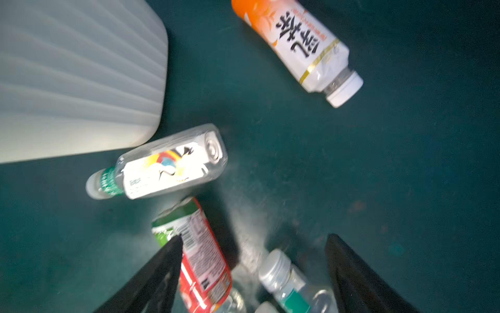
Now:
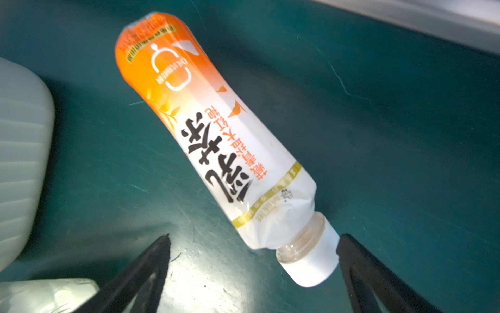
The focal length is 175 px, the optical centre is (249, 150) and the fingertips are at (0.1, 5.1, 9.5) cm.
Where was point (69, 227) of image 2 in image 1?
[185, 113]
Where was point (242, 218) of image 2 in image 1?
[313, 65]
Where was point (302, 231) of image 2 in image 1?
[341, 73]
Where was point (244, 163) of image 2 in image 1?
[315, 33]
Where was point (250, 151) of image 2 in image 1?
[317, 28]
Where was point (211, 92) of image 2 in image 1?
[292, 1]
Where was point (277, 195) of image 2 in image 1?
[331, 50]
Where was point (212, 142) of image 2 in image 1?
[296, 26]
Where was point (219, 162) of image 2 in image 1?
[301, 35]
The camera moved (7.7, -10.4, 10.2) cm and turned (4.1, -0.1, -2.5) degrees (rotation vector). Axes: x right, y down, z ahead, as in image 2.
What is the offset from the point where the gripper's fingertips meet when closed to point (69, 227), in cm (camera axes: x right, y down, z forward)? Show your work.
Same point in image 1: (185, 113)
Lens distortion: small
Corrected for the turn = (185, 113) rotated by (-4.1, 0.1, 2.5) degrees = (188, 123)
Parallax in x = 188 - 69 = 119 px
Pixels from centre = 188 - 249 = -61 px
Depth = (focal length * move right - pixels from centre * move ahead) / parallax = (175 * 7.7 - (-61) * 10.2) / 119 = (1347.5 - (-622.2)) / 119 = 1969.7 / 119 = 16.6 cm
Right of the camera ≈ -17.0 cm
Down from the camera ≈ 6.9 cm
From the fingertips = (right, down, depth) - fingertips = (-17.0, 6.9, 16.6) - (0.1, 5.1, 9.5) = (-17.1, 1.8, 7.1) cm
Would the fingertips close on that exact spot? no
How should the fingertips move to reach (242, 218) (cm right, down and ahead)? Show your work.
Same point in image 1: (313, 65)
Lens distortion: small, but non-square pixels can throw off triangulation
Estimated depth ≈ 9.6 cm
Right of the camera ≈ -0.4 cm
Down from the camera ≈ 3.5 cm
From the fingertips = (right, down, depth) - fingertips = (-0.4, 3.5, 9.6) - (0.1, 5.1, 9.5) = (-0.5, -1.6, 0.1) cm
Would the fingertips close on that exact spot? maybe
